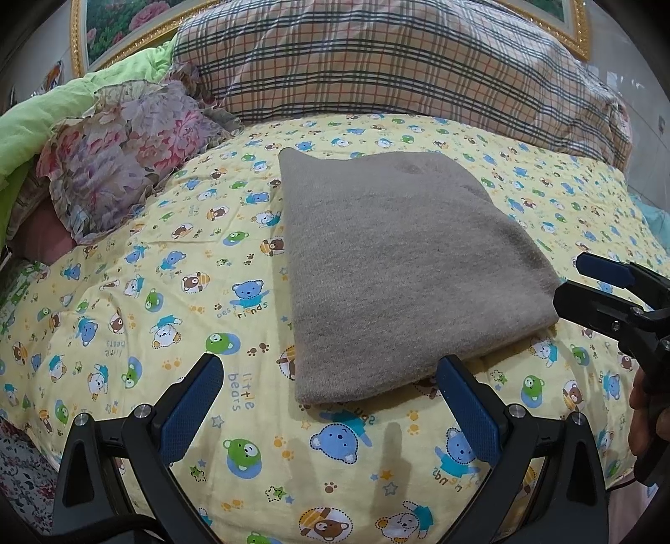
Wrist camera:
Depth order question: does the folded grey-brown knit garment at pixel x=401, y=268 come after the bear-print quilt at pixel x=138, y=293 going away from the camera? No
What's the length of the vector from the folded grey-brown knit garment at pixel x=401, y=268 to the bear-print quilt at pixel x=138, y=293? Answer in meters. 0.253 meters
What distance separates the spot at x=274, y=333 from the camera? Answer in meters. 0.192 meters
Q: distance between the spot at x=352, y=173 and the spot at x=327, y=124? Answer in meters. 0.304 meters
the depth at the spot at x=546, y=298? Answer in meters. 0.162 meters
How far does the camera sit from the spot at x=327, y=124? Answer in meters. 0.458 meters
Which has the larger depth value, the spot at x=371, y=342 or the spot at x=216, y=314? The spot at x=216, y=314
Let me check the distance from the spot at x=274, y=333 to the spot at x=216, y=314. Answer in meters. 0.056 meters
